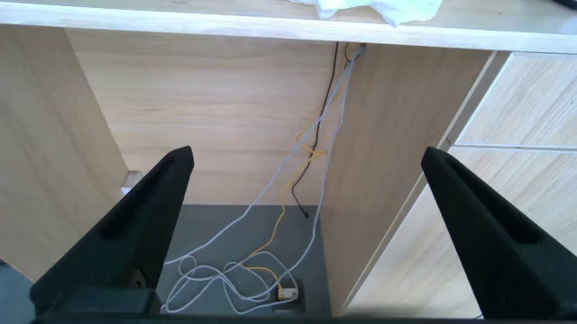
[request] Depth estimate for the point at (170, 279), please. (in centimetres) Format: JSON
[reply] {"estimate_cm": 105.2}
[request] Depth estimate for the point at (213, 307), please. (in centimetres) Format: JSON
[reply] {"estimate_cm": 100.9}
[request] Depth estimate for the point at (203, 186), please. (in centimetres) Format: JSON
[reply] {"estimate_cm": 116.2}
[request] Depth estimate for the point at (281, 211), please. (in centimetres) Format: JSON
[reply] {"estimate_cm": 123.0}
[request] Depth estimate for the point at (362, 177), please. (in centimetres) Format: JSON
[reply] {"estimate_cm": 71.9}
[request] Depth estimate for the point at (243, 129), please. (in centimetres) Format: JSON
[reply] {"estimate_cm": 96.7}
